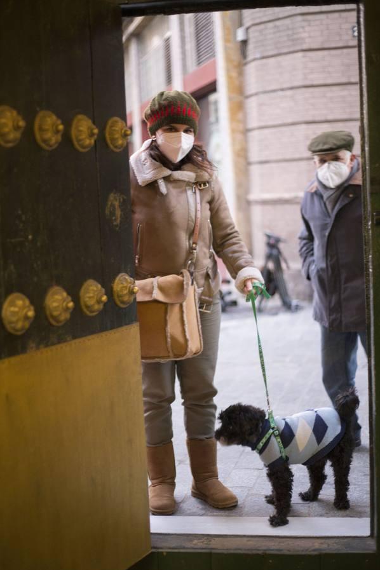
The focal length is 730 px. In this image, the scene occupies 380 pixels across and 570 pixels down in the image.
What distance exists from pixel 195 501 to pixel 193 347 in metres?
1.03

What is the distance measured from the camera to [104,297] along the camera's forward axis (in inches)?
113

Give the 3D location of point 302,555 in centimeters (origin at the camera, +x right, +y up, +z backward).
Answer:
(49, -117, -316)

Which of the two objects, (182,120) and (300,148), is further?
(300,148)

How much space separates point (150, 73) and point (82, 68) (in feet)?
60.8

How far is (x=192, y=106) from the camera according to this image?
3.77 m

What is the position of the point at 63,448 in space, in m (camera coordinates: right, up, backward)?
(-0.47, -0.61, -2.72)

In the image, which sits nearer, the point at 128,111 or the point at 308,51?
the point at 308,51

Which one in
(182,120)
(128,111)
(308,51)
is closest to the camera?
(182,120)

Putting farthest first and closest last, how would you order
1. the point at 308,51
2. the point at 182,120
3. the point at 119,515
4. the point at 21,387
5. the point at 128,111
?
the point at 128,111 → the point at 308,51 → the point at 182,120 → the point at 119,515 → the point at 21,387

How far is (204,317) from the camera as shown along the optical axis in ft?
13.1

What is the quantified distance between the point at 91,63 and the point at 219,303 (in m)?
1.70

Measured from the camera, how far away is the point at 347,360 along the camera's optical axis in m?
4.94

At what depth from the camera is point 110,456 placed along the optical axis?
298 cm

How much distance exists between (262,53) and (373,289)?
1058cm

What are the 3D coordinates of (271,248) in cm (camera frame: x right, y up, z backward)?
(132, 60, -1191)

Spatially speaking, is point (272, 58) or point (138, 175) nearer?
point (138, 175)

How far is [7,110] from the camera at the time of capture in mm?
2416

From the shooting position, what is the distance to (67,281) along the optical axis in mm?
2740

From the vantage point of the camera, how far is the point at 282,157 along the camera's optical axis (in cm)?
1301

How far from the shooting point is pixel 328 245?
15.9 ft

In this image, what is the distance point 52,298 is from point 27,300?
0.13 m

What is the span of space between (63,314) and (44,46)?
96 cm
